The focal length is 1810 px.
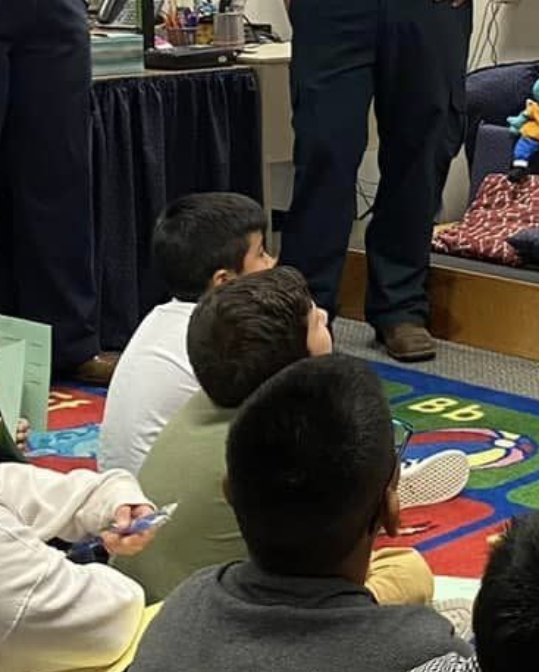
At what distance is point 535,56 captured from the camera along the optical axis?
5.28 meters

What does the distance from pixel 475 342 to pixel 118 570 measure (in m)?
2.40

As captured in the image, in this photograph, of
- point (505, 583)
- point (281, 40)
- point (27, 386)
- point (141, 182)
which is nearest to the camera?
point (505, 583)

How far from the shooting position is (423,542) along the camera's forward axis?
3.30 metres

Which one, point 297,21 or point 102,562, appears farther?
point 297,21

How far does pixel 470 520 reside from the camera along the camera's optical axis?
3.41 metres

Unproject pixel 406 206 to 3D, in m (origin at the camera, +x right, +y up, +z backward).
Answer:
(0.35, 0.33, -4.62)

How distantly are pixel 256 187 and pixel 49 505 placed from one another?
265 centimetres

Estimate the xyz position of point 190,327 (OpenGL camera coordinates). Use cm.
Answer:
(-11, 1, -247)

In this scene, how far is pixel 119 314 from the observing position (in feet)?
15.4

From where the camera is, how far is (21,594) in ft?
6.52

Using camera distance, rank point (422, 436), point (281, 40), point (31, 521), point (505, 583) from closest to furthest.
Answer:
point (505, 583) → point (31, 521) → point (422, 436) → point (281, 40)

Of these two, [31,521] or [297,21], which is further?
[297,21]

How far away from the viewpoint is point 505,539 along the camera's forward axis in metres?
1.46

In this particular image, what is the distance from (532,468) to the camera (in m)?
3.70

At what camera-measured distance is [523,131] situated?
5.09 meters

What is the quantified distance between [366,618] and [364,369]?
0.32 meters

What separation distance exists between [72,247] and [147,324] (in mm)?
1464

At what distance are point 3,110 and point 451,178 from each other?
74.0 inches

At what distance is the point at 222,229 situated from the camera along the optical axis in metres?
3.04

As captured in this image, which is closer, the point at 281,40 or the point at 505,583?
the point at 505,583

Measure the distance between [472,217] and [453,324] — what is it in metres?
0.46

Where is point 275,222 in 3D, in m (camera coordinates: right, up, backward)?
(0.02, 0.33, -5.25)
